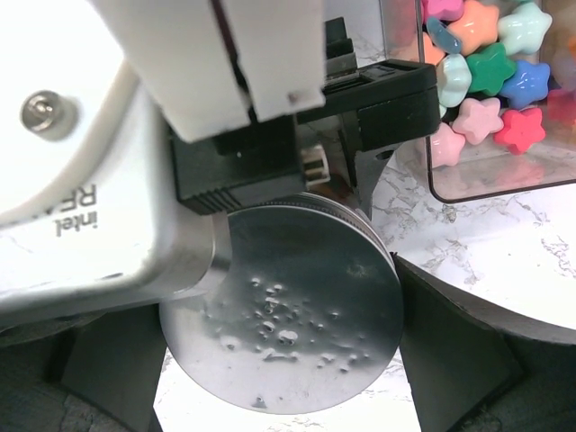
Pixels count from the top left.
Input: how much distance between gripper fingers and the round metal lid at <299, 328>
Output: About 1.3 inches.
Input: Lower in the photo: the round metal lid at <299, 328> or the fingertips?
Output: The round metal lid at <299, 328>.
